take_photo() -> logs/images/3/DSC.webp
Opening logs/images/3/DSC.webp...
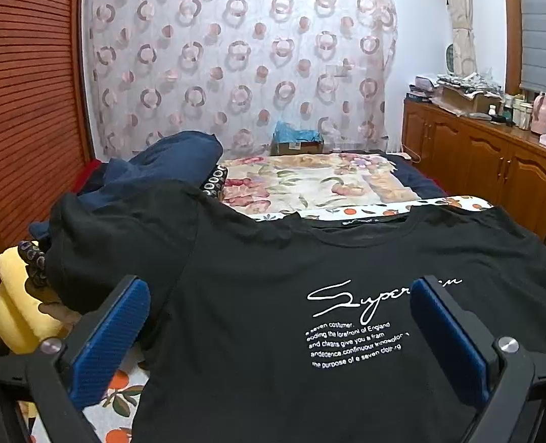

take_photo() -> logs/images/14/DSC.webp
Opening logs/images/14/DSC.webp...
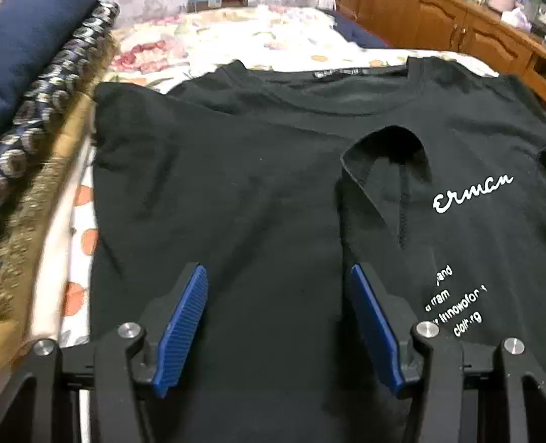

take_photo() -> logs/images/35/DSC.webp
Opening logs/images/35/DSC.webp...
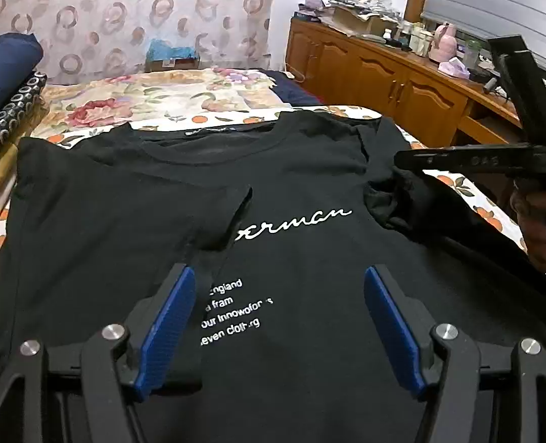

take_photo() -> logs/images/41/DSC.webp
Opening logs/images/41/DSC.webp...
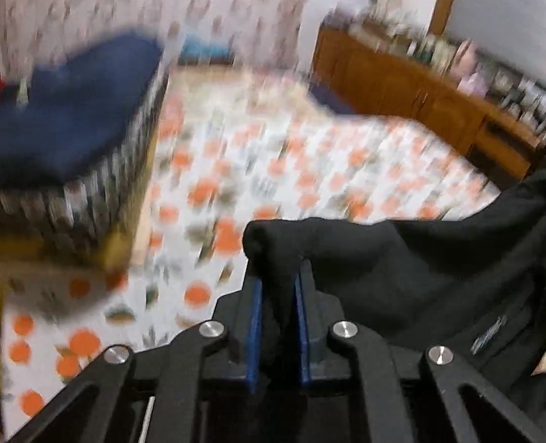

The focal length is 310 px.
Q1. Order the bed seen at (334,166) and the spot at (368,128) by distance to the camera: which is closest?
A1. bed seen at (334,166)

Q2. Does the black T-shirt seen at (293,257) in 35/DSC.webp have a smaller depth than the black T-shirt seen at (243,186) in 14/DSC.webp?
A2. No

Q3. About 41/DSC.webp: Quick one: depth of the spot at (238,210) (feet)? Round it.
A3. 1

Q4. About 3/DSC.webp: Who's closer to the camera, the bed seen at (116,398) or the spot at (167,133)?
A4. bed seen at (116,398)

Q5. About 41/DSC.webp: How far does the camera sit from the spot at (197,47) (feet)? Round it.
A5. 6

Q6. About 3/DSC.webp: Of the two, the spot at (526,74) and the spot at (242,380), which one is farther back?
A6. spot at (526,74)

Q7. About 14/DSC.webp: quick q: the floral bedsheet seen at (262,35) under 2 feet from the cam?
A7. No

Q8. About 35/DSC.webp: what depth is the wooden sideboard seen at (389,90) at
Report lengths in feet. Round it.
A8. 5

